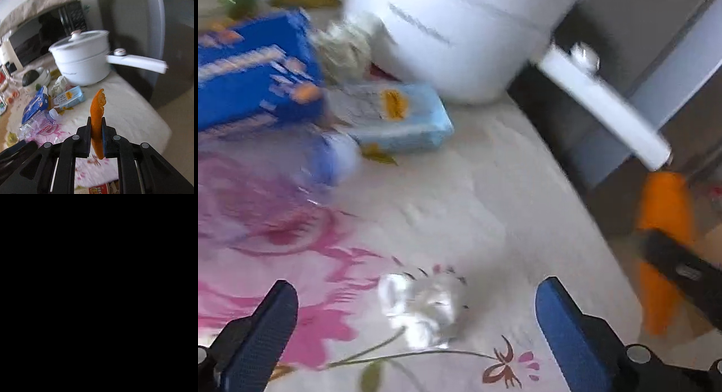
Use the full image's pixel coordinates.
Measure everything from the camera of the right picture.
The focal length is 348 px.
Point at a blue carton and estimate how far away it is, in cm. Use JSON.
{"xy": [205, 92], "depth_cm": 18.4}
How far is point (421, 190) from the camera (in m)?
0.280
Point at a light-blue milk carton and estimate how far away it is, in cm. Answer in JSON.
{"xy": [394, 115], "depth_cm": 27.9}
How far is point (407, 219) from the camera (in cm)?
25.7
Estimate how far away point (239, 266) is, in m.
0.184
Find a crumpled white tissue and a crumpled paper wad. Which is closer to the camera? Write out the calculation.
Crumpled white tissue: pixel (424, 303), depth ≈ 18.8 cm
Crumpled paper wad: pixel (346, 44), depth ≈ 27.4 cm
Comparison: 18.8 < 27.4
Answer: crumpled white tissue
